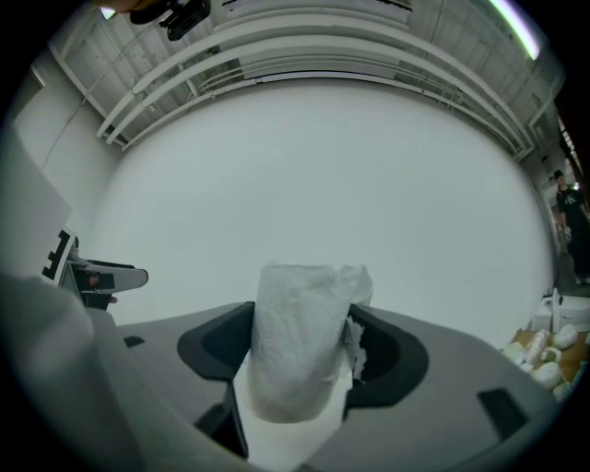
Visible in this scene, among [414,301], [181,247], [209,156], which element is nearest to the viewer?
[414,301]

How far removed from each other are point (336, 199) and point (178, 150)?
0.954 m

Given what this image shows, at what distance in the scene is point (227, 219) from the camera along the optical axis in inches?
16.03

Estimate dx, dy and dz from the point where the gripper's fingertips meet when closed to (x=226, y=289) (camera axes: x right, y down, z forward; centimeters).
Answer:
(-18.7, 9.5, 23.6)

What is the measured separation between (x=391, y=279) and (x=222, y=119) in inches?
45.37

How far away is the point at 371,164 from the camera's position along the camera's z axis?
1.433 feet

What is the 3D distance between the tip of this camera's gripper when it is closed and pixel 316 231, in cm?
27.7

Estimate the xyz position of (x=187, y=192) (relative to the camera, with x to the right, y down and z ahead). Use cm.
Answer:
(-45.6, -17.8, 47.8)

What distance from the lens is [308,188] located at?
41.7 cm

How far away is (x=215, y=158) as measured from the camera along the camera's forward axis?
524 millimetres

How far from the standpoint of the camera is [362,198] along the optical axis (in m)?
0.393

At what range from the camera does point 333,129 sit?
519 mm

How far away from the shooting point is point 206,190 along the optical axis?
0.464 m

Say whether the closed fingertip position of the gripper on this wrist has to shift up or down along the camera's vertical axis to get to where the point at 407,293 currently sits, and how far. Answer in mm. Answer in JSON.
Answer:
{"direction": "down", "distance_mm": 107}

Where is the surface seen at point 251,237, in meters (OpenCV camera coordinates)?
(-0.129, 0.007, 0.380)

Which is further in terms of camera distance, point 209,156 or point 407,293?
point 209,156

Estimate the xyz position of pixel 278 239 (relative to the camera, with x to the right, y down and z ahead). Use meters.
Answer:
(-0.049, 0.012, 0.372)

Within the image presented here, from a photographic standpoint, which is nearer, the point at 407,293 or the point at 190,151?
the point at 407,293

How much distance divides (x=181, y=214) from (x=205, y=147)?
387mm

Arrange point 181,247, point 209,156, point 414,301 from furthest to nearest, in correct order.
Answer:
point 209,156, point 181,247, point 414,301

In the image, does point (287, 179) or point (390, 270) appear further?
point (287, 179)

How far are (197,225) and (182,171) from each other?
1.228ft

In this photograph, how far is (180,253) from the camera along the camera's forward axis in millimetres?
387

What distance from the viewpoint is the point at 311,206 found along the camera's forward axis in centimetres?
39.6

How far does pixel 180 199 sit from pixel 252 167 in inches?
13.31

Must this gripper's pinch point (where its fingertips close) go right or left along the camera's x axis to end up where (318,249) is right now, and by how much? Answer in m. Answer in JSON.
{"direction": "right", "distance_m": 0.062}

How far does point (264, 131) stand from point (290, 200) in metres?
0.428
